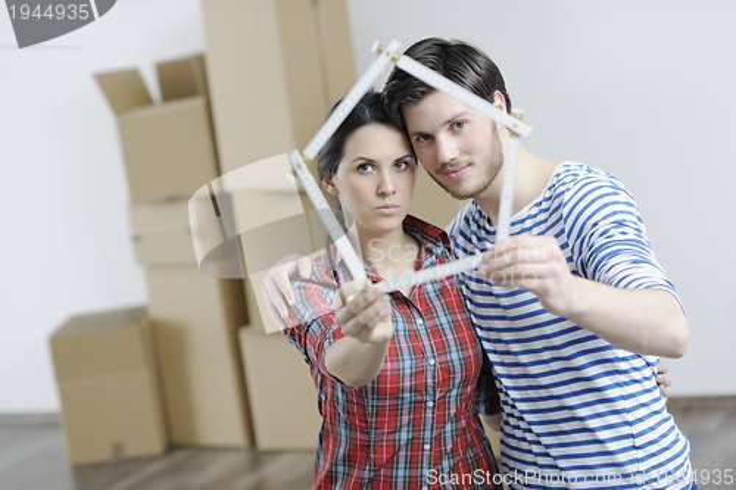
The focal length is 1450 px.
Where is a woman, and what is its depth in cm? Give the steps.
Pixel: (395, 336)
Opposite edges: (356, 106), (412, 486)
Size in pixels = √((412 − 356)² + (486 − 106)²) = 384 px
Actual size ≈ 63.3 cm
Distance = focal length × actual size ÷ size in pixels = 1450 × 63.3 ÷ 384 = 239.0 cm
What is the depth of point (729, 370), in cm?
298.2
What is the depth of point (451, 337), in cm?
242.3
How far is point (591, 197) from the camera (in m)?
2.26
